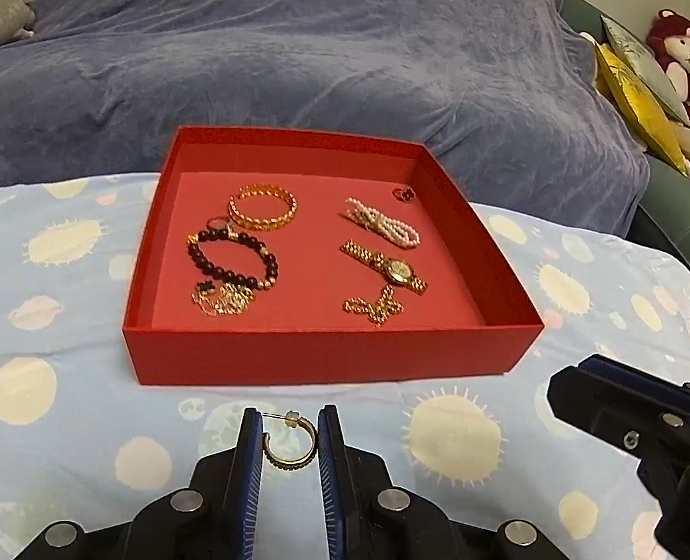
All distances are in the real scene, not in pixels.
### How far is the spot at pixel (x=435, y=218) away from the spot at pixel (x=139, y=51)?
73.9cm

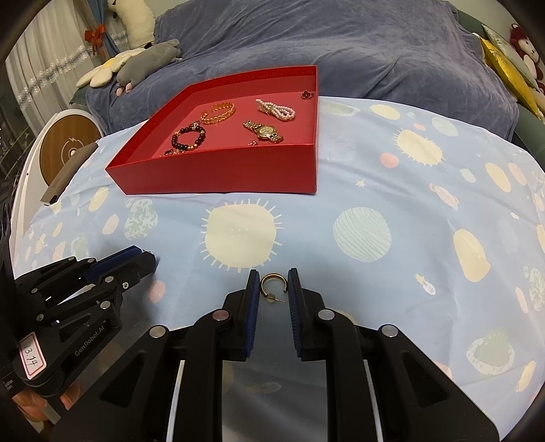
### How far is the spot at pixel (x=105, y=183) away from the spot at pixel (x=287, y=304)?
32.9cm

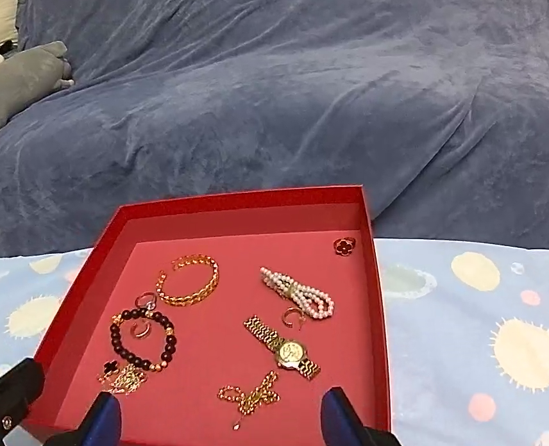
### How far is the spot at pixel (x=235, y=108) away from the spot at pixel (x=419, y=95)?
35.8cm

